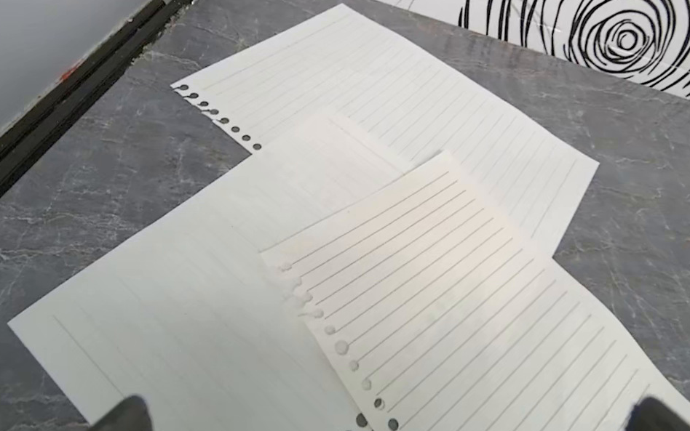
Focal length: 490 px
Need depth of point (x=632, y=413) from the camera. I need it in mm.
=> 94 millimeters.
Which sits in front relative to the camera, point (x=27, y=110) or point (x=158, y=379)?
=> Point (x=158, y=379).
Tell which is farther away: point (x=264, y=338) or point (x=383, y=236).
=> Point (x=383, y=236).
